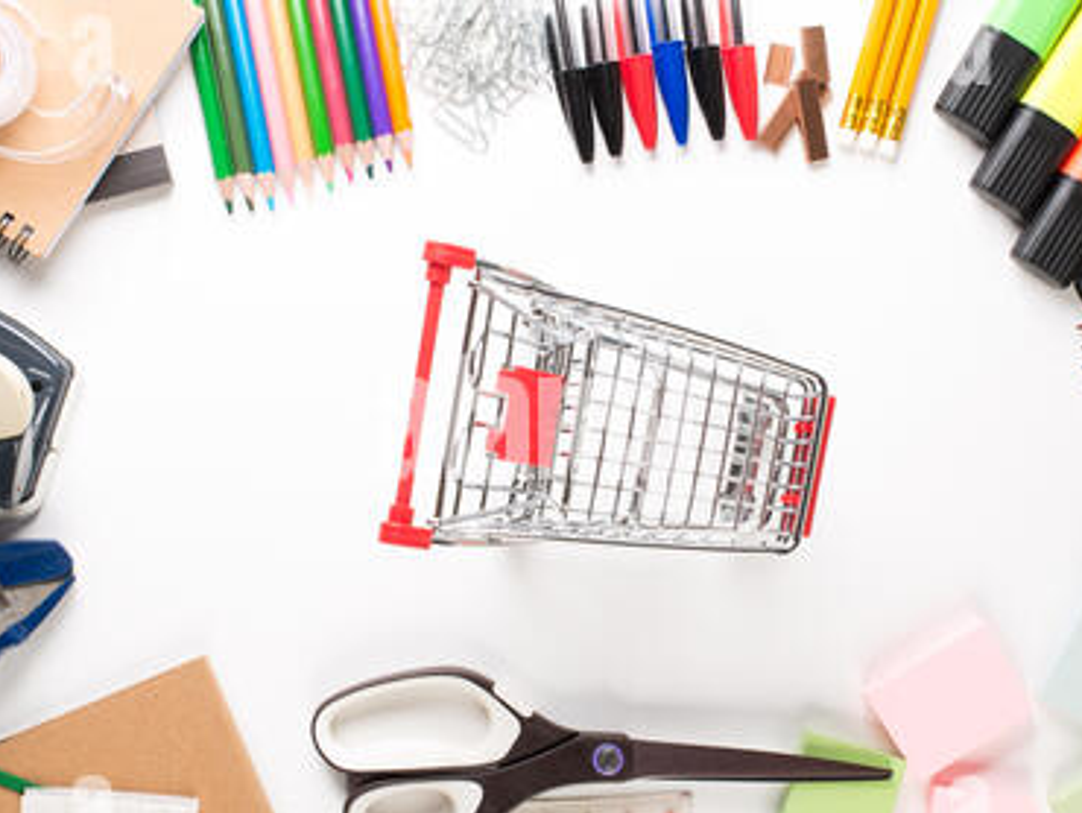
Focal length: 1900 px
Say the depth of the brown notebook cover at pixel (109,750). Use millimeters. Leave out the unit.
699
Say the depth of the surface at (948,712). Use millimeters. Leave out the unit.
704
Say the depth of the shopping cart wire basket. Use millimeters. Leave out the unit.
665
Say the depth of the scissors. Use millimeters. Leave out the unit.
684
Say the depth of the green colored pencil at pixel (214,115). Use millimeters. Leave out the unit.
698
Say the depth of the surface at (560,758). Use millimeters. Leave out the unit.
685
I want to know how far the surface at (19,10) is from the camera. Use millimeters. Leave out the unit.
686
